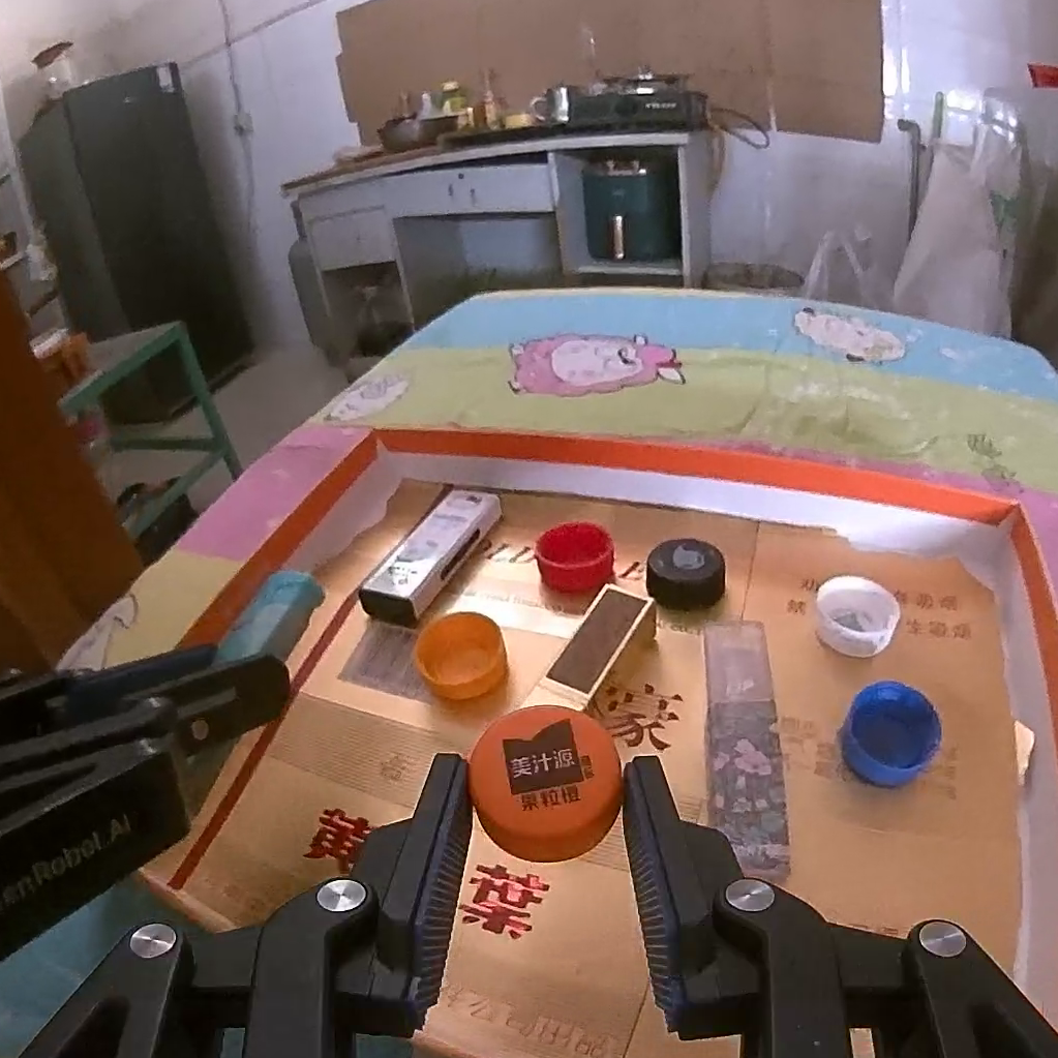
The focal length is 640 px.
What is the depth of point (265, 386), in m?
2.207
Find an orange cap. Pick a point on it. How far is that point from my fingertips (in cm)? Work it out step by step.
Where the fingertips would meet: pixel (557, 784), depth ≈ 12.9 cm
Orange cap: pixel (543, 765), depth ≈ 11.8 cm
Ahead = object depth - fingertip depth = 11.8 - 12.9 = -1.1 cm
Right of the fingertips ≈ -0.3 cm
Down from the fingertips ≈ -0.7 cm
Total distance = √(ahead² + right² + down²) = √((-1.1)² + (-0.3)² + (-0.7)²) = 1.3 cm
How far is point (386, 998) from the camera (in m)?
0.064
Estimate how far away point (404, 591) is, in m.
0.231
